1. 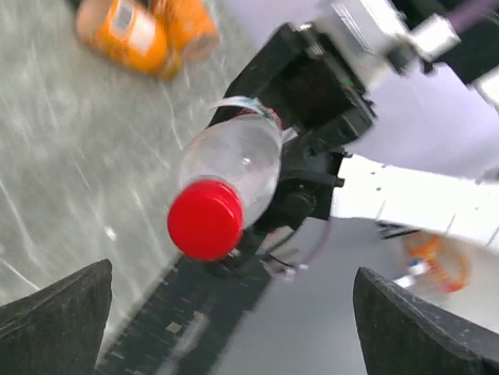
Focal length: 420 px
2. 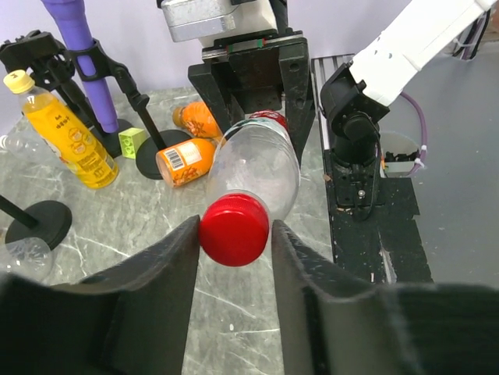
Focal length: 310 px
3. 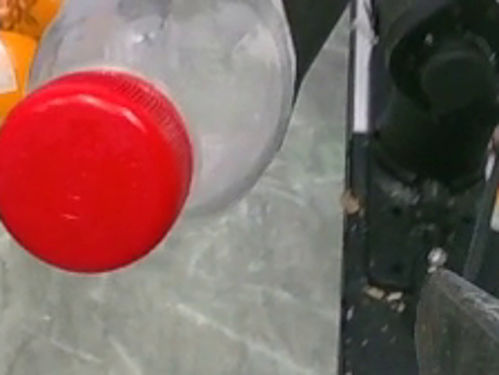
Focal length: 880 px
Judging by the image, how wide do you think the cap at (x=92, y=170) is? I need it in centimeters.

about 3.0 cm

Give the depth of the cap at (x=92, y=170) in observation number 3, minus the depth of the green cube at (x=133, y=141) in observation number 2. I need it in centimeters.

-44.1 cm

